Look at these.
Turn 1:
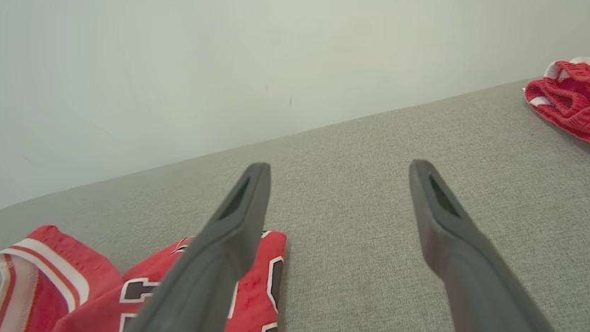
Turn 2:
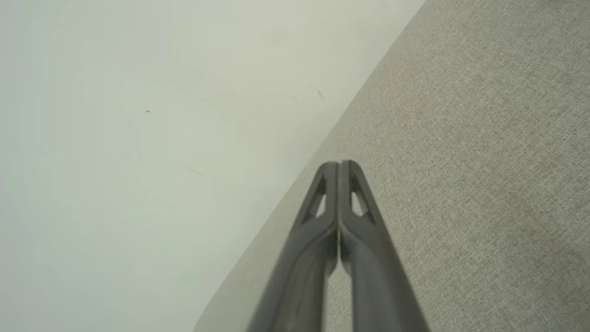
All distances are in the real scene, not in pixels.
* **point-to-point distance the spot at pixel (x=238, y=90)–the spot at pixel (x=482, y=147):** 0.488 m
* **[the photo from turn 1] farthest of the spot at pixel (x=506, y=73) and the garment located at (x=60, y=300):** The spot at pixel (x=506, y=73)
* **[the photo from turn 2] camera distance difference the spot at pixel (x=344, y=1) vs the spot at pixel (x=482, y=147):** 0.339 m
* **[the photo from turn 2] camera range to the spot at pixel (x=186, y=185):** 0.731 m
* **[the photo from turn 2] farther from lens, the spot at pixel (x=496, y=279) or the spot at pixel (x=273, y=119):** The spot at pixel (x=273, y=119)
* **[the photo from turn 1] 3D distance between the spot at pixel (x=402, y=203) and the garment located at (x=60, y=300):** 0.258 m
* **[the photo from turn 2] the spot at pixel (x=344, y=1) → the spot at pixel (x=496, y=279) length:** 0.498 m
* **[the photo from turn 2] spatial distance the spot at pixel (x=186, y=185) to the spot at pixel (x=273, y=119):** 0.225 m
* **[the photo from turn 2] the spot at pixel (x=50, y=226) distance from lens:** 0.795 m
